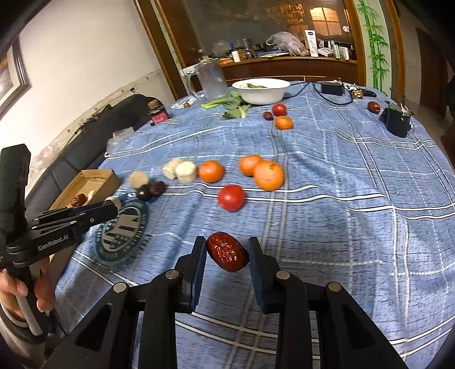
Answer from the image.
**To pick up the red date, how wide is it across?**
2 cm

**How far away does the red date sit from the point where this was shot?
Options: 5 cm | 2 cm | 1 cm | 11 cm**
11 cm

